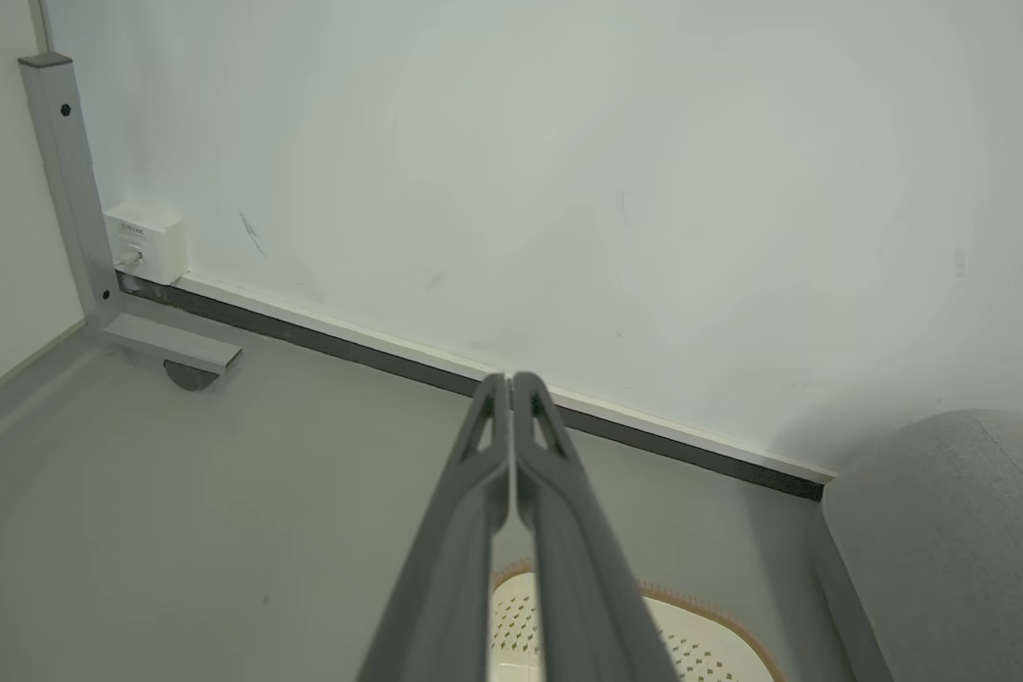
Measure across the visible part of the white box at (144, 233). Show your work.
True size ≈ 10.1 cm
Edge pixels: (142, 207), (150, 280)
Size in pixels = √((150 - 142)² + (280 - 207)²) = 73 px
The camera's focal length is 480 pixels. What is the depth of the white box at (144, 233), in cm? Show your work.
Distance from the camera = focal length × true size / size in pixels = 480 × 10.1 / 73 = 66.4 cm
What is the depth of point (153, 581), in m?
0.464
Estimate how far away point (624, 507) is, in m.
0.704
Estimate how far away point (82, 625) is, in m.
0.419
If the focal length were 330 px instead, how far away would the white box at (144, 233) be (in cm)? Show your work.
Distance from the camera = focal length × true size / size in pixels = 330 × 10.1 / 73 = 45.7 cm
